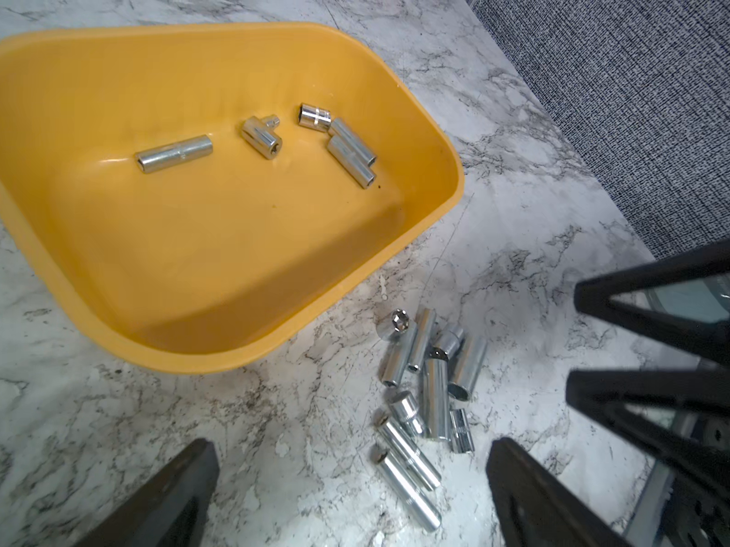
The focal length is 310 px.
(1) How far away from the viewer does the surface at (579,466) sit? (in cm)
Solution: I'd say 24.4 cm.
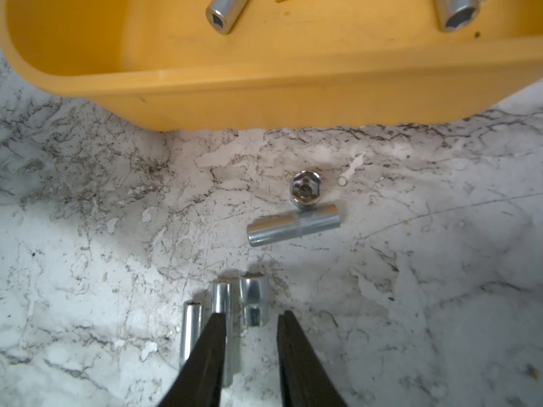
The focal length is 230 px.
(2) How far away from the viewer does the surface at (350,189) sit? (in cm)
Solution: I'd say 12.8 cm.
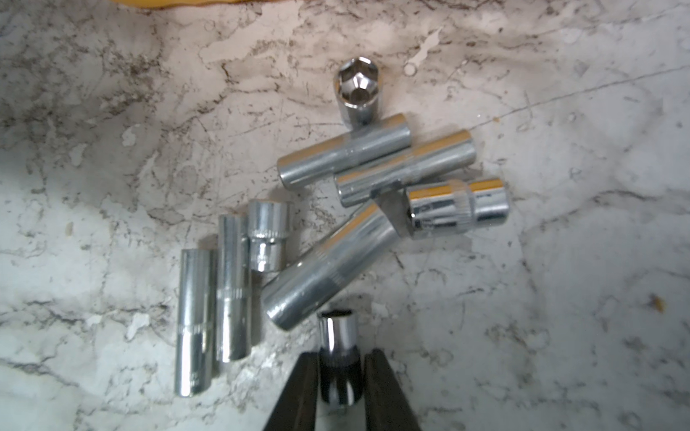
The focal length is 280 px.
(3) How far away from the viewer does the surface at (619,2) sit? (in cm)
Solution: I'd say 10.2 cm.
